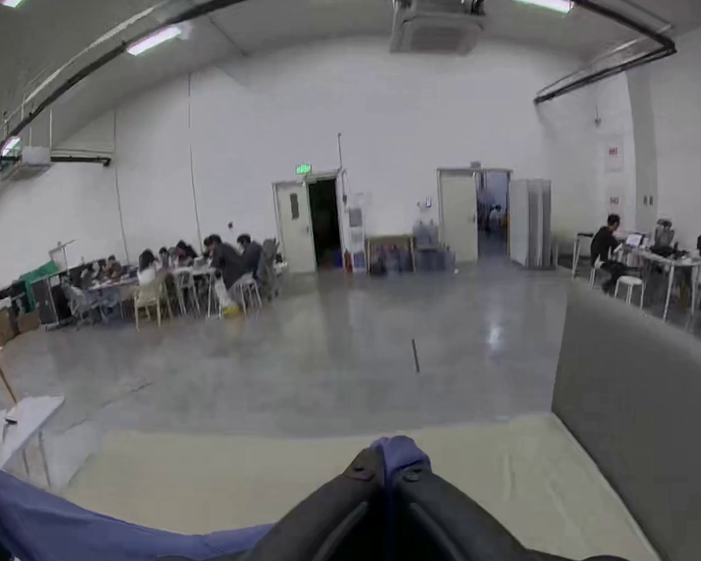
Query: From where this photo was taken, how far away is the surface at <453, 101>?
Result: 615.7 centimetres
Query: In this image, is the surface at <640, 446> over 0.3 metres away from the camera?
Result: yes
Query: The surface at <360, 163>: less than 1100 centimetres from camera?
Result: yes
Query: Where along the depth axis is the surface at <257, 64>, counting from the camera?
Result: 613.8 centimetres
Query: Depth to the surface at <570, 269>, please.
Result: 556.8 centimetres
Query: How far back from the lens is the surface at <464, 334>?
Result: 317.9 centimetres
